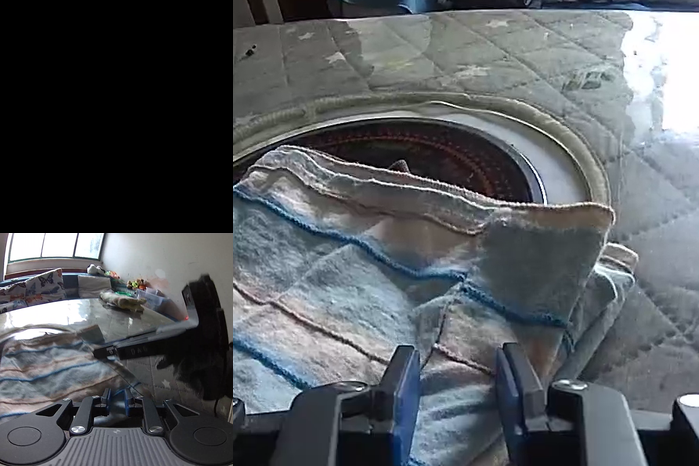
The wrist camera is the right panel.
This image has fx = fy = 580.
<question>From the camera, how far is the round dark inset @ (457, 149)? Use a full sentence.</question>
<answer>The round dark inset @ (457, 149) appears at a camera distance of 33.9 cm.</answer>
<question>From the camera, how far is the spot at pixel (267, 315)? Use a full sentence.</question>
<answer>The spot at pixel (267, 315) appears at a camera distance of 20.6 cm.</answer>
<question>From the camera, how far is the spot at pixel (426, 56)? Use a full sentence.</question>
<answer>The spot at pixel (426, 56) appears at a camera distance of 46.4 cm.</answer>
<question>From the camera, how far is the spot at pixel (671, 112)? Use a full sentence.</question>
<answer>The spot at pixel (671, 112) appears at a camera distance of 32.5 cm.</answer>
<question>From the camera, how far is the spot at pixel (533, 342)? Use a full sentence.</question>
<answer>The spot at pixel (533, 342) appears at a camera distance of 16.4 cm.</answer>
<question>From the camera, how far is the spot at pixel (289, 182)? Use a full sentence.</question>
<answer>The spot at pixel (289, 182) appears at a camera distance of 27.3 cm.</answer>
